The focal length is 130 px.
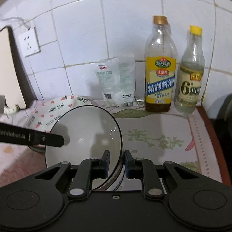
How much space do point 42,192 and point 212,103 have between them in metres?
0.50

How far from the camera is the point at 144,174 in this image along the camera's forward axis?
0.233ft

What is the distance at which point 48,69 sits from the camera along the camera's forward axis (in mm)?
412

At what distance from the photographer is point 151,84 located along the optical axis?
0.32 metres

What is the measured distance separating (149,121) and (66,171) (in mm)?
304

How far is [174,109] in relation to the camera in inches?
14.74

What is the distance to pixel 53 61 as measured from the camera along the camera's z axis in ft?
1.28

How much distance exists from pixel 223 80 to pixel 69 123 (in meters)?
0.45

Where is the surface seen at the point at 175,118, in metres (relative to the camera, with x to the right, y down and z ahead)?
(0.166, 0.007, 0.348)

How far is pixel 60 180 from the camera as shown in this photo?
66mm

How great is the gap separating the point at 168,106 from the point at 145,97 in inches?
2.79

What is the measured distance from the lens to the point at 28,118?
1.093 ft

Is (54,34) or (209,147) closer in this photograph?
(209,147)

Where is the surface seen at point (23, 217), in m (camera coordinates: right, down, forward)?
(-0.037, 0.039, 0.031)

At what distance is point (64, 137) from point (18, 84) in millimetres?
415

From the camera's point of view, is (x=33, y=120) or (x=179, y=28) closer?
(x=179, y=28)

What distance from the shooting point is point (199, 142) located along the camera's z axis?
281 mm

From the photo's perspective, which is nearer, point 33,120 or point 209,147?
point 209,147

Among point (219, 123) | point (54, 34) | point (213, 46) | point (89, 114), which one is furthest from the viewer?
point (219, 123)

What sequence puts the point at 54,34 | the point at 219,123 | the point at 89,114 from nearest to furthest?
the point at 89,114, the point at 54,34, the point at 219,123

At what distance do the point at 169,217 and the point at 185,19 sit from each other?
384 mm

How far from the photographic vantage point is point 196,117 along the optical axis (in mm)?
344

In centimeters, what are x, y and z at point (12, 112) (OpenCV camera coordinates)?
(-45.6, -2.2, 45.8)
